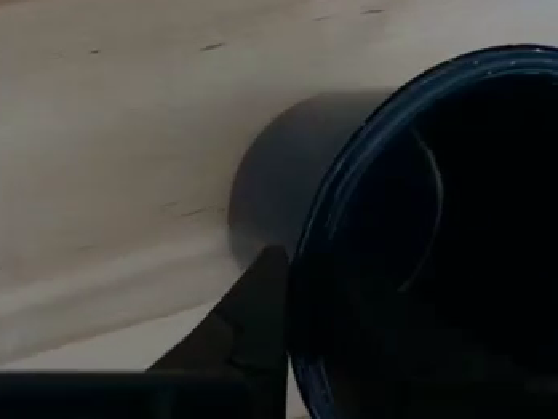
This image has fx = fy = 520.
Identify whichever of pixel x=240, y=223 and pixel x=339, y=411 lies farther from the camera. Pixel x=240, y=223.
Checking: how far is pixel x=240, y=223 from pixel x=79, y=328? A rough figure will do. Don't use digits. Seven centimetres.
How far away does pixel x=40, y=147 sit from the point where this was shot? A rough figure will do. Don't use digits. Sixteen centimetres.
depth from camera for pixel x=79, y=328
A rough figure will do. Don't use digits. Eighteen centimetres.
